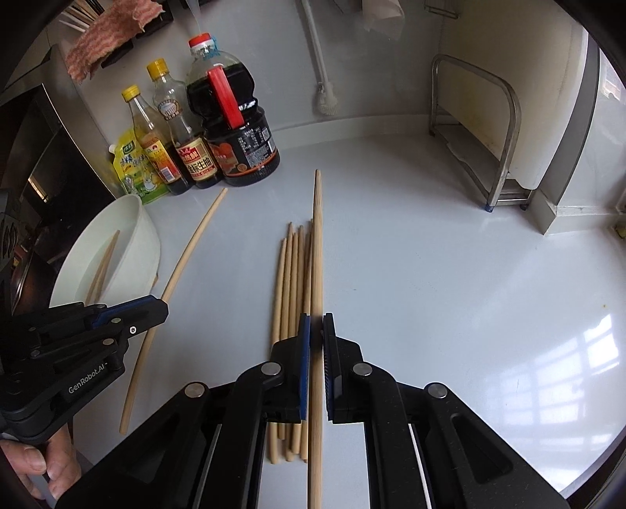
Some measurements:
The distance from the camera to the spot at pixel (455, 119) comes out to 33.5 centimetres.
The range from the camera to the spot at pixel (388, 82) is 30.6 centimetres.
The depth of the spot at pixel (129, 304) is 13.0 centimetres.
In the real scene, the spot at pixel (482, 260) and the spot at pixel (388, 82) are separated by 32.2 centimetres, point to point.
